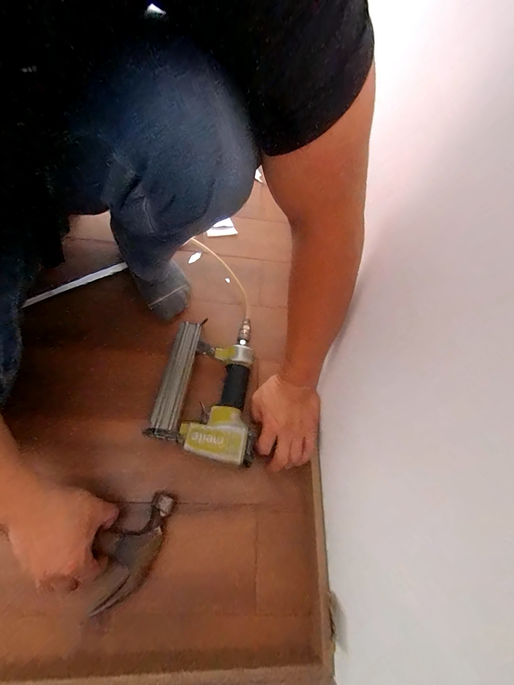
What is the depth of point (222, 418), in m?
0.496
